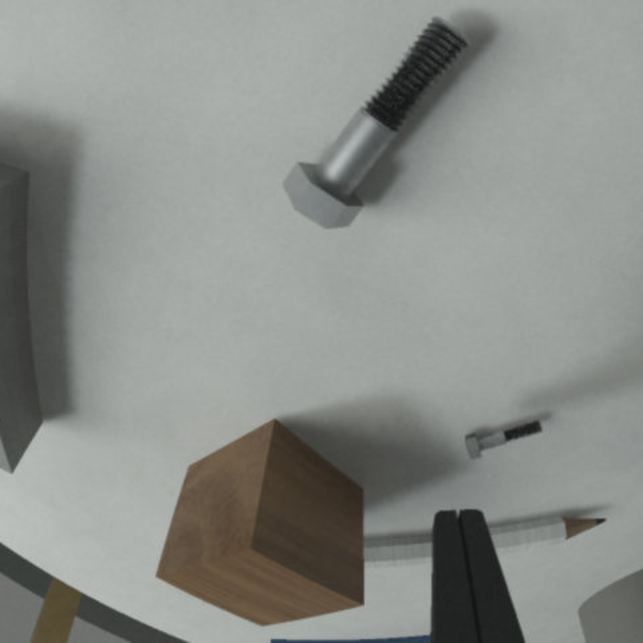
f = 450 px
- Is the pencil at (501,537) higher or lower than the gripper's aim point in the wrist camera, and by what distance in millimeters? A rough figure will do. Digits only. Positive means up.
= -52
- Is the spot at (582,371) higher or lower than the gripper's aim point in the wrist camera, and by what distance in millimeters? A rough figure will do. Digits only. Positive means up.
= +20
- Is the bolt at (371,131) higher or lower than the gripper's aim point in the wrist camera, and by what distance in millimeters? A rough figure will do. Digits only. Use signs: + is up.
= +79
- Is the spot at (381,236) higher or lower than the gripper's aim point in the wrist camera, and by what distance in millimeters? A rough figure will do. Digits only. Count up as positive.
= +56
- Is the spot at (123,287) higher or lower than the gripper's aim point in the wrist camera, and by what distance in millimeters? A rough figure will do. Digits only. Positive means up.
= +47
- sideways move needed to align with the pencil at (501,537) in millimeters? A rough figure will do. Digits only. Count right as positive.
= +26
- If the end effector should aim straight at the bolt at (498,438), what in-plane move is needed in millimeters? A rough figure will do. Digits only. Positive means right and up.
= (+15, +0)
